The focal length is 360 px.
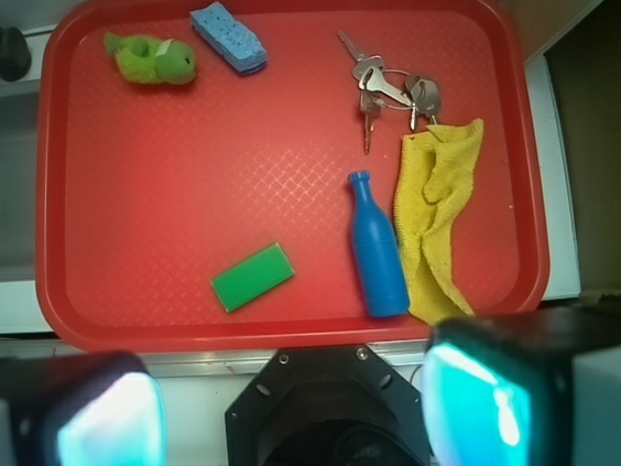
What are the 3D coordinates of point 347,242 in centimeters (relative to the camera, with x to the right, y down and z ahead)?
(3.1, 0.8, 30.5)

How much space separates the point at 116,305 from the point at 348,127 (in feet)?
0.810

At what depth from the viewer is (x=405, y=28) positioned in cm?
32.8

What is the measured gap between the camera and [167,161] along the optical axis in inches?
11.99

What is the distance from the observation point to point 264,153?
0.310 m

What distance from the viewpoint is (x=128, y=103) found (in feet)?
1.012

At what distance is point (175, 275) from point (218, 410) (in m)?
0.118

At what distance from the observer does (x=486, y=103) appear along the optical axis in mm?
325

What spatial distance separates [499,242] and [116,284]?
325 millimetres

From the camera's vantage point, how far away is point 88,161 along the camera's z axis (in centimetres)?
30.1

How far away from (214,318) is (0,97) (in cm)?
29.8

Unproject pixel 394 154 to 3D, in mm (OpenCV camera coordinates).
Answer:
(72, -67, 315)

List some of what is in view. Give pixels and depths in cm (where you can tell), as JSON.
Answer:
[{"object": "green animal", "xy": [155, 61]}, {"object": "blue sponge", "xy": [229, 38], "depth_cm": 30.2}]

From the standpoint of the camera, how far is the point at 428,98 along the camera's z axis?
1.035 feet

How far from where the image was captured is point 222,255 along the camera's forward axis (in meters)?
0.298
